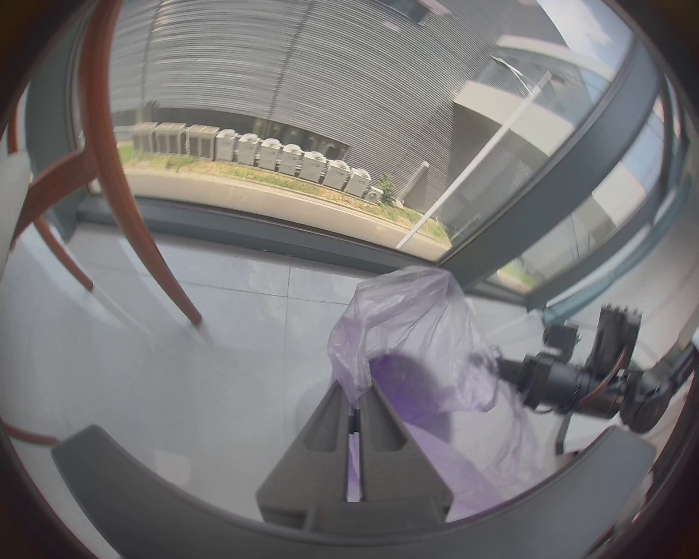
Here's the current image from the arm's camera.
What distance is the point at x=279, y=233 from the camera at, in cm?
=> 51.1cm
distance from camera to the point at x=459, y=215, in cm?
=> 60.0cm
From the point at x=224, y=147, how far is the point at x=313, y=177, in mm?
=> 245mm
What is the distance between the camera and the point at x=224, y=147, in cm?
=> 35.9cm
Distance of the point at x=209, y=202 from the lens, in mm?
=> 440mm
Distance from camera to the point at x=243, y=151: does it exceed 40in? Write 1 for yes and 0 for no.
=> 0
